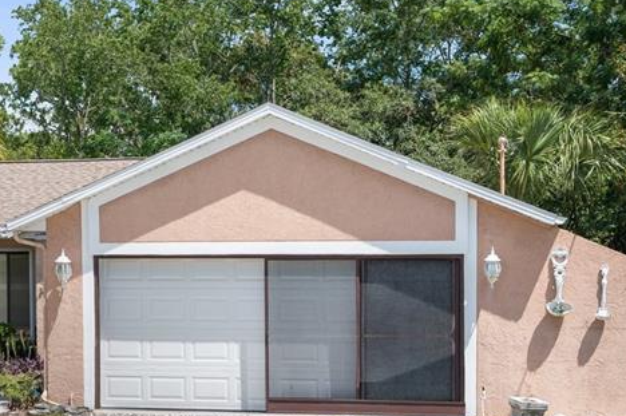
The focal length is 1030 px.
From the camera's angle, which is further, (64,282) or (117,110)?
(117,110)

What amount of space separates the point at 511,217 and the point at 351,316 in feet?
8.00

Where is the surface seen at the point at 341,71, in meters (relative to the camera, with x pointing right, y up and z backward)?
(1.10, 5.42, -41.86)

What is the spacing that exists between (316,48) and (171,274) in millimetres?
28614

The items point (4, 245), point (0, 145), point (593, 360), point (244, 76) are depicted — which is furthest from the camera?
point (244, 76)

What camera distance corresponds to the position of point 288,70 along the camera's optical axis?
1585 inches

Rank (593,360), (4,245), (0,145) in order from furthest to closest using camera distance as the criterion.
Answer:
1. (0,145)
2. (4,245)
3. (593,360)

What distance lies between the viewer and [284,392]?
13905 millimetres

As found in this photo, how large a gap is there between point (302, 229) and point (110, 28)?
26486 millimetres

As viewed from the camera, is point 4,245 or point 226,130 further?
point 4,245

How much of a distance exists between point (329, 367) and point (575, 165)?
9.95 meters

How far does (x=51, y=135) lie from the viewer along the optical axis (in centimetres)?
3842

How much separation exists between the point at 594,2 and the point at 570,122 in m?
6.93

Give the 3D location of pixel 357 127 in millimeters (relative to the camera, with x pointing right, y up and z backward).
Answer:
(1419, 2580, -33897)

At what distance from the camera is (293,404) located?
45.2 feet

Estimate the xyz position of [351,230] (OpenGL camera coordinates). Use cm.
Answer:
(49, -30, -1355)

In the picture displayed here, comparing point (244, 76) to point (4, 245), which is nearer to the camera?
point (4, 245)

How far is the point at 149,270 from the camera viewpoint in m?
14.3

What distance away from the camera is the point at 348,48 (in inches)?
1654

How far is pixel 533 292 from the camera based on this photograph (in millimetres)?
13272

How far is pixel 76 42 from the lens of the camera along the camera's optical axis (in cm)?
3530

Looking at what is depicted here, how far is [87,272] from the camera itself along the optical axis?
46.1 ft

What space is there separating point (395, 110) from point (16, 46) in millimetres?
13591
